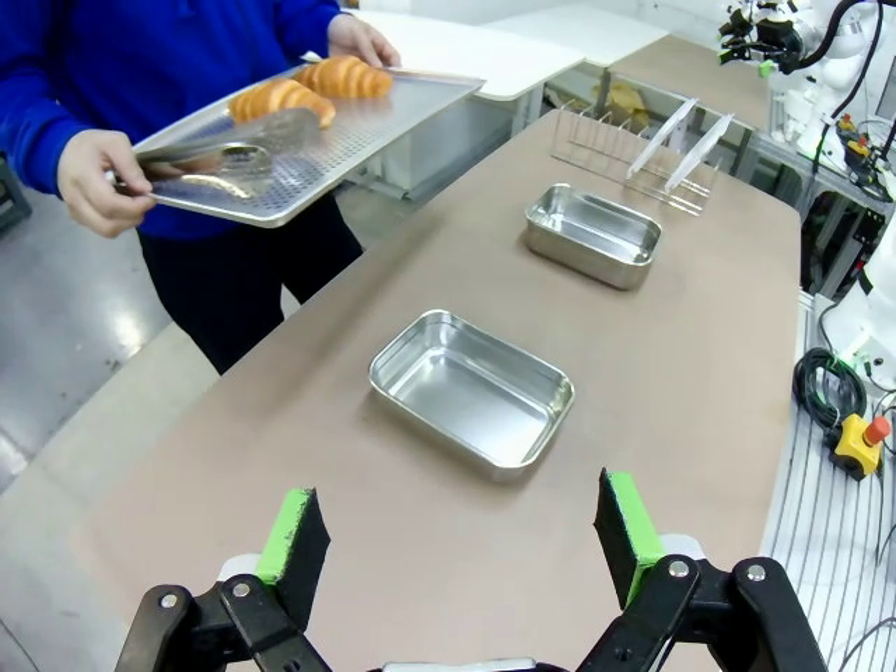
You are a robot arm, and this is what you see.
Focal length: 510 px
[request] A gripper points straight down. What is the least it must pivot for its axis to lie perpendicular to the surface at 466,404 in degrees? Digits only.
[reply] 0
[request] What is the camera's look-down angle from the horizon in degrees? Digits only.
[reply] 48
